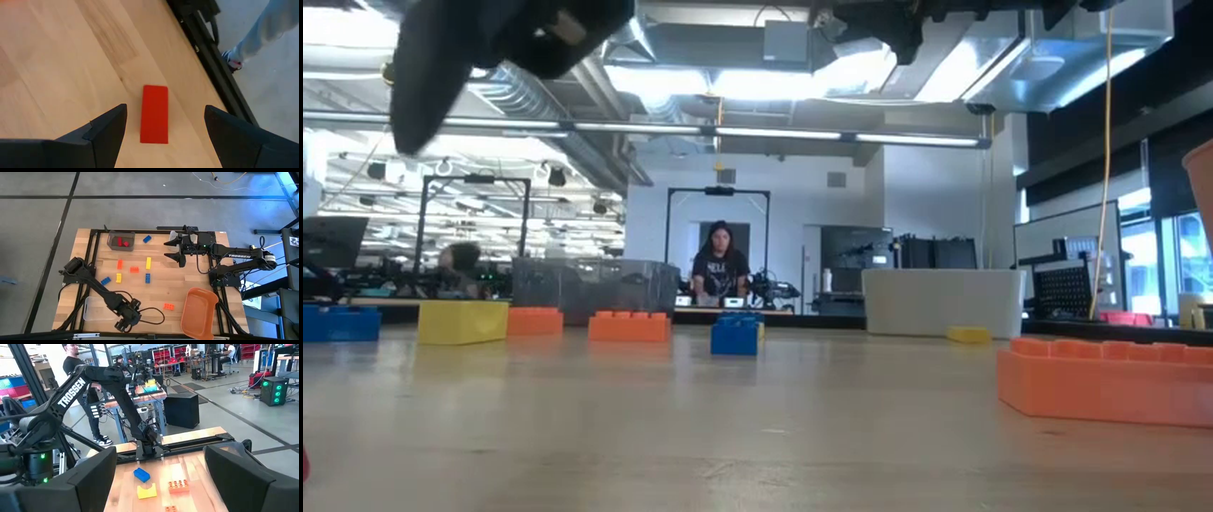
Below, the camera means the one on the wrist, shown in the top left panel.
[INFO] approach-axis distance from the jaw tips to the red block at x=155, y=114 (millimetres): 59
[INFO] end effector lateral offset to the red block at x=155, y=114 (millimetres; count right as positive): -5
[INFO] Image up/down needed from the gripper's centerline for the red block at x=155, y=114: down
